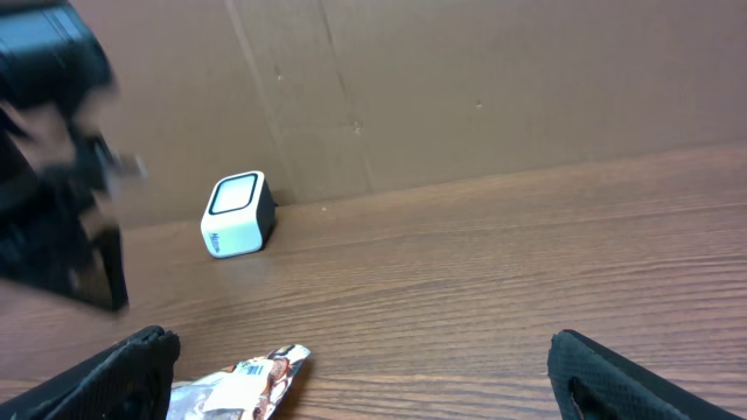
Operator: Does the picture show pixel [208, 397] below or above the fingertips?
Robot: below
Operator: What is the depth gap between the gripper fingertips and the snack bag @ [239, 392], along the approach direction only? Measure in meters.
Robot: 0.131 meters
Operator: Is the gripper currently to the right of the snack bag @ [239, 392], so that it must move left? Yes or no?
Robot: yes
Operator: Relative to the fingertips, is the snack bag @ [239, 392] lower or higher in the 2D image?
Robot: lower
